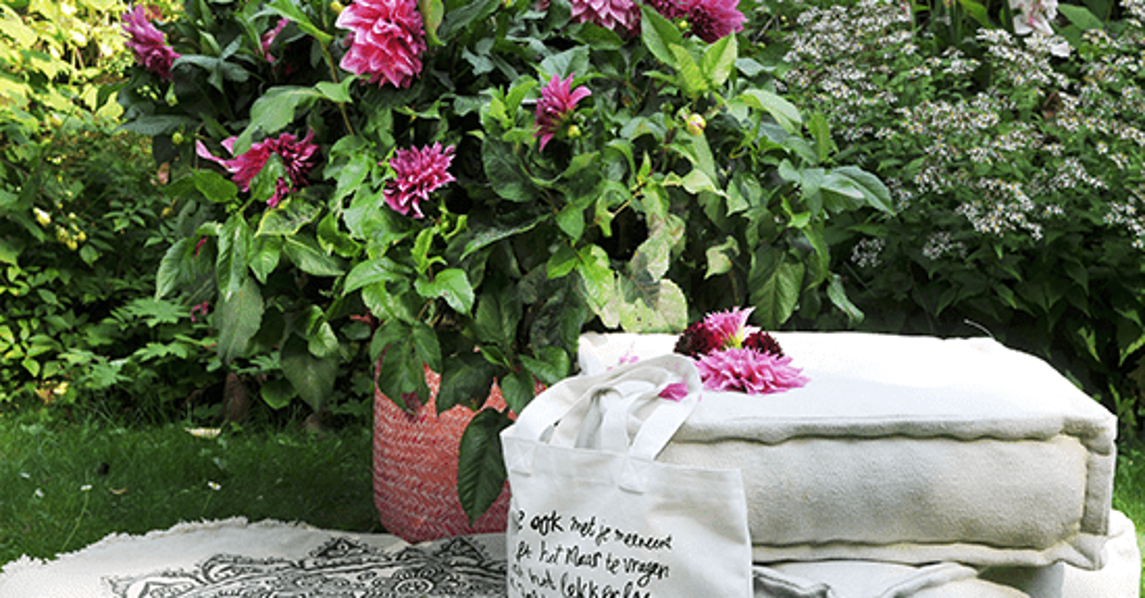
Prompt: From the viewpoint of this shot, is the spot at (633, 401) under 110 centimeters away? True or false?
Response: False

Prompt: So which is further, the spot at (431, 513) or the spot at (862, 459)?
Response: spot at (431, 513)

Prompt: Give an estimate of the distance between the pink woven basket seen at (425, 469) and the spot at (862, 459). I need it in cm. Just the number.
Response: 83

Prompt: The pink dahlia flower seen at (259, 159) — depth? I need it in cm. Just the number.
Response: 215

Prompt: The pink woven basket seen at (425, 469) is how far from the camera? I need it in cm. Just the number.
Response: 238

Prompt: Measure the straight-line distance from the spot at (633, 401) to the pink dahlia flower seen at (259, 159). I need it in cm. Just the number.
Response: 68

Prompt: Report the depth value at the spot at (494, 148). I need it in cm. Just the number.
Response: 205

